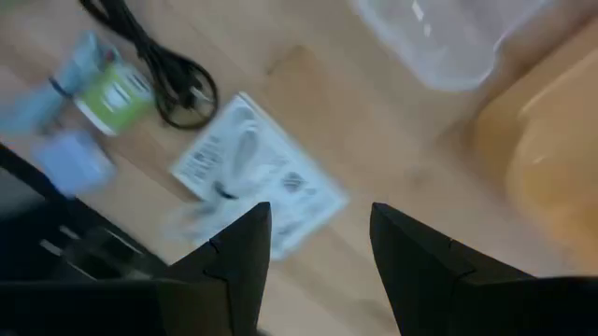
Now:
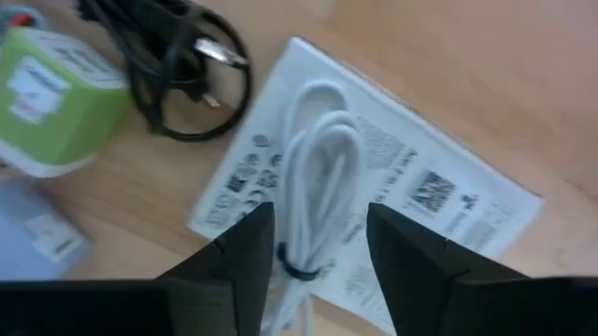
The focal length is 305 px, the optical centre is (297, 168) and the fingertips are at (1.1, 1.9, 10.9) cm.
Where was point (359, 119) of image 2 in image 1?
[262, 138]
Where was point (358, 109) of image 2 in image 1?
[263, 133]
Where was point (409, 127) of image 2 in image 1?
[288, 147]
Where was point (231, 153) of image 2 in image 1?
[199, 141]
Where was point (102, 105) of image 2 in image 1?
[142, 109]
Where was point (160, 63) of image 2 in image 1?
[173, 91]
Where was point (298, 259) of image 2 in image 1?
[230, 191]
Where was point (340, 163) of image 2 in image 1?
[247, 146]
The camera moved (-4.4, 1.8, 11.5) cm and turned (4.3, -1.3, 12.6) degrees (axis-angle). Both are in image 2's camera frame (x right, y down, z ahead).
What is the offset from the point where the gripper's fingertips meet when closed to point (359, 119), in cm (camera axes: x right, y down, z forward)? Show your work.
In image 1: (262, 138)
Lens distortion: small
With the camera's turn undone = (262, 138) rotated by (-4.3, 1.3, -12.6) degrees = (266, 168)
Disparity in x = 266 - 359 = -93 px
Pixels from centre = 266 - 297 = -31 px
Depth = (focal length * move right - pixels from centre * move ahead) / disparity = (305 * (-4.4) - (-31) * 11.5) / (-93) = (-1342 - (-356.5)) / (-93) = -985.5 / (-93) = 10.6 cm
Right of the camera = (x - centre x) * depth / focal length = (359 - 297) * 10.6 / 305 = 2.2 cm
Down from the camera = (y - centre y) * depth / focal length = (119 - 168) * 10.6 / 305 = -1.7 cm
Offset = (right, down, depth) - fingertips = (2.2, -1.7, 10.6) - (1.1, 1.9, 10.9) = (1.1, -3.6, -0.3) cm
Between the fingers? no
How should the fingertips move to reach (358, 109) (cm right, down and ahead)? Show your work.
In image 1: (263, 133)
Lens distortion: small
With the camera's turn undone = (263, 133) rotated by (-4.3, 1.3, -12.6) degrees = (266, 163)
Disparity in x = 266 - 358 = -92 px
Pixels from centre = 266 - 297 = -31 px
Depth = (focal length * move right - pixels from centre * move ahead) / disparity = (305 * (-4.4) - (-31) * 11.5) / (-92) = (-1342 - (-356.5)) / (-92) = -985.5 / (-92) = 10.7 cm
Right of the camera = (x - centre x) * depth / focal length = (358 - 297) * 10.7 / 305 = 2.1 cm
Down from the camera = (y - centre y) * depth / focal length = (109 - 168) * 10.7 / 305 = -2.1 cm
Offset = (right, down, depth) - fingertips = (2.1, -2.1, 10.7) - (1.1, 1.9, 10.9) = (1.0, -4.0, -0.2) cm
Between the fingers? no
